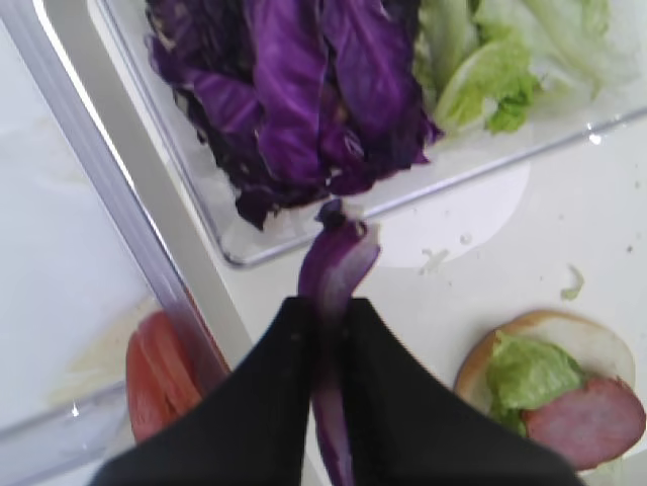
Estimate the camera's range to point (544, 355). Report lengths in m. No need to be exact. 0.23
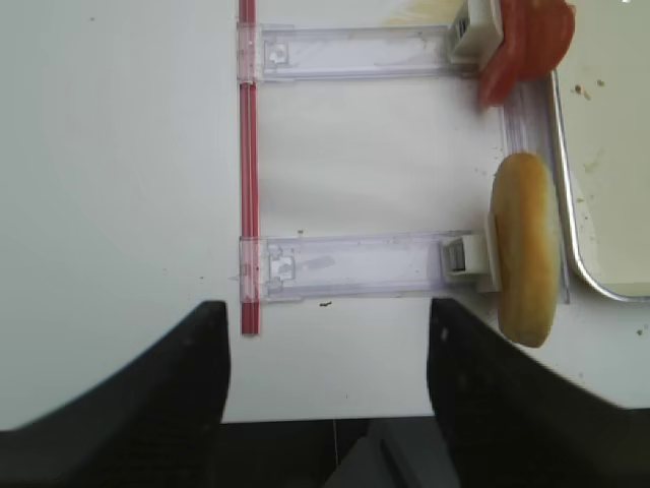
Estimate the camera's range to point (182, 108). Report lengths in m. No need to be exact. 0.31
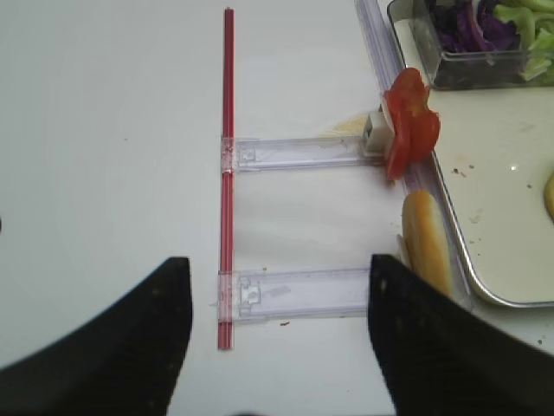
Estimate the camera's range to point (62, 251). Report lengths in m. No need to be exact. 0.35
